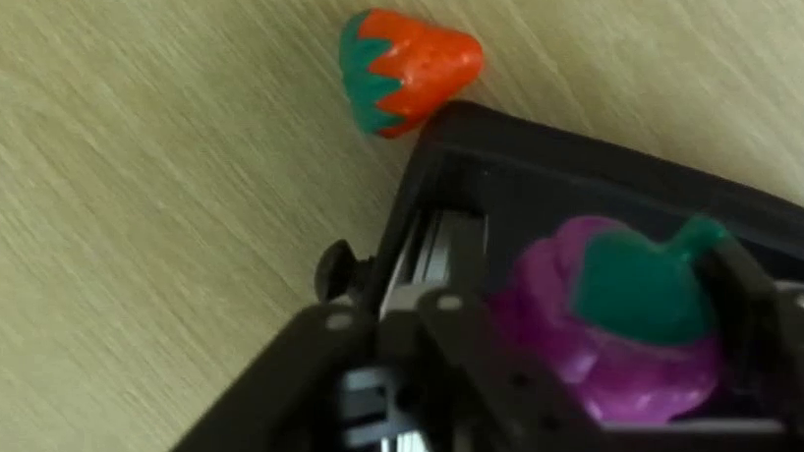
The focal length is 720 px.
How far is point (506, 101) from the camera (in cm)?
27.6
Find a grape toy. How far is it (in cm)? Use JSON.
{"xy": [588, 371], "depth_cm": 13.2}
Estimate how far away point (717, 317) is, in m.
0.15
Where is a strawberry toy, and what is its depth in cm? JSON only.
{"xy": [424, 67], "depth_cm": 23.7}
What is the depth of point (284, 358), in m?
0.11
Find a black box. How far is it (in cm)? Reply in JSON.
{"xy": [665, 171], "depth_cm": 26.1}
